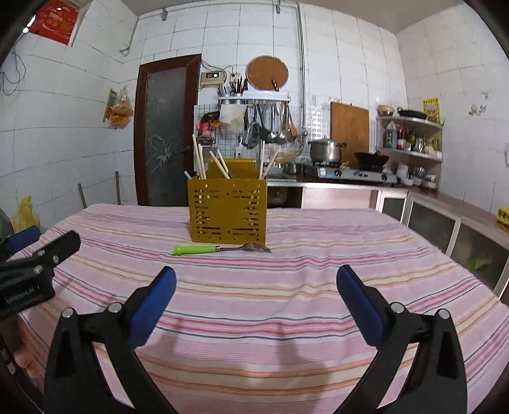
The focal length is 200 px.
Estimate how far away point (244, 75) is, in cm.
140.8
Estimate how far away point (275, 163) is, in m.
1.589
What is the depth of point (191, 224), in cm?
37.6
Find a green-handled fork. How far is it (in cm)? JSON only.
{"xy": [179, 250], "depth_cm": 32.8}
